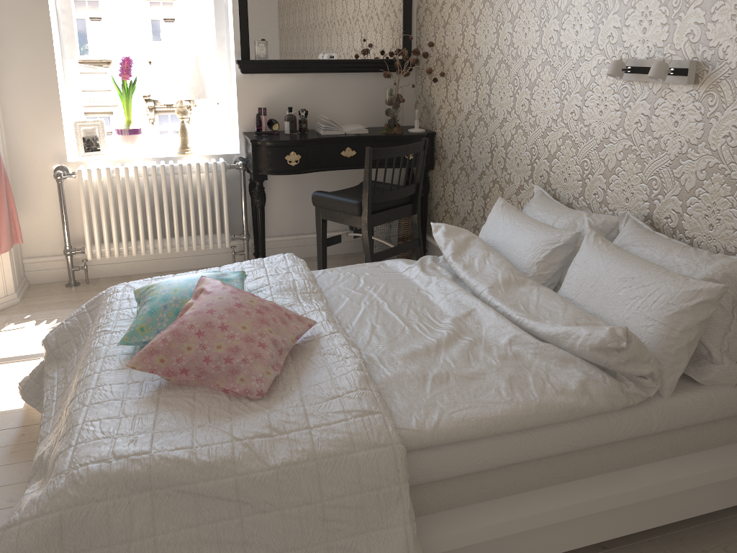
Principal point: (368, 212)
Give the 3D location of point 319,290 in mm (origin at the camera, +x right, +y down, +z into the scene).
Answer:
(-159, 256, 2082)

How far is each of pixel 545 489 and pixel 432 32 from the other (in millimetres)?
2811

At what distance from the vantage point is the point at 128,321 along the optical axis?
6.30 ft

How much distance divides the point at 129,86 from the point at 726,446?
10.7ft

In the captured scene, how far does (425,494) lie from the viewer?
1.44m

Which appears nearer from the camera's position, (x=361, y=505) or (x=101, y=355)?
(x=361, y=505)

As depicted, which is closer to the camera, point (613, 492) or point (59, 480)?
point (59, 480)

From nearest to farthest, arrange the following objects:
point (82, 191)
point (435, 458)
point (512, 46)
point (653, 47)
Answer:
point (435, 458), point (653, 47), point (512, 46), point (82, 191)

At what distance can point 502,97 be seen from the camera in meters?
3.03

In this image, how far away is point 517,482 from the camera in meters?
1.50

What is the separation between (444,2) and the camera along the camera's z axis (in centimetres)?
355

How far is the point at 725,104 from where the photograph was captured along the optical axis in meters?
1.82

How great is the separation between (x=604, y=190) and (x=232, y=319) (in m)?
1.48

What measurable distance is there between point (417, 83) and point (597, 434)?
9.23 ft

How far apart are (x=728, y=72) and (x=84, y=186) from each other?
3094 millimetres

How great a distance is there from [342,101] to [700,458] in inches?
112

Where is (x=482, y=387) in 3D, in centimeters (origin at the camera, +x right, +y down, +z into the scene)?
(28, 43, 158)

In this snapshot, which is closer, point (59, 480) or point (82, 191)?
point (59, 480)

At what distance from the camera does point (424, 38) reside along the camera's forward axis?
12.6 ft

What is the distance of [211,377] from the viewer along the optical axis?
153cm

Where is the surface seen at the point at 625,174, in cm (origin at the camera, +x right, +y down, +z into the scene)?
(91, -13, 224)

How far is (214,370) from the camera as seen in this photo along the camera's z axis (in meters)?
1.52

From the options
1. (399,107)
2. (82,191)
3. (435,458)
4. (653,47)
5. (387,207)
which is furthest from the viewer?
(399,107)
